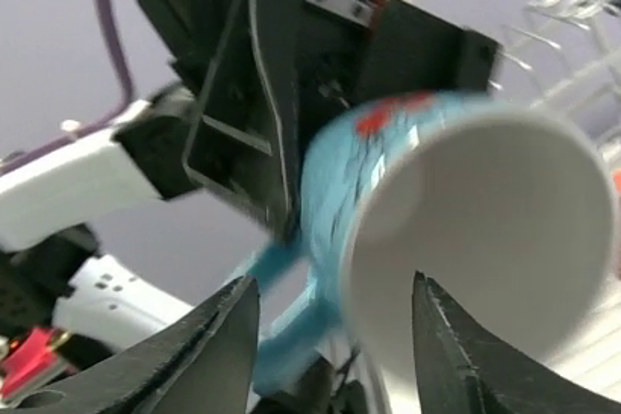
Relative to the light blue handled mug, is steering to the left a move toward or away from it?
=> away from
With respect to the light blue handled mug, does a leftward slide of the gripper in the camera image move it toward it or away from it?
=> away from it
